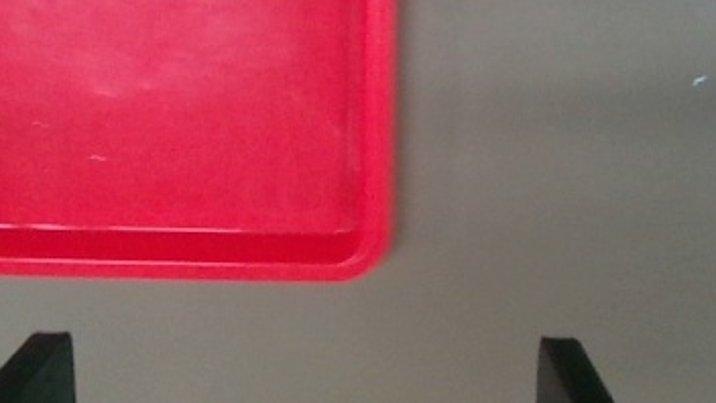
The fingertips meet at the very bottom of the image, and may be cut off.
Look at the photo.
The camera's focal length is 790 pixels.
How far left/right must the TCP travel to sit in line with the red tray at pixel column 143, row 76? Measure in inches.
5.4 inches left.
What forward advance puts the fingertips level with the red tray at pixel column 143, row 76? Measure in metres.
0.386 metres.
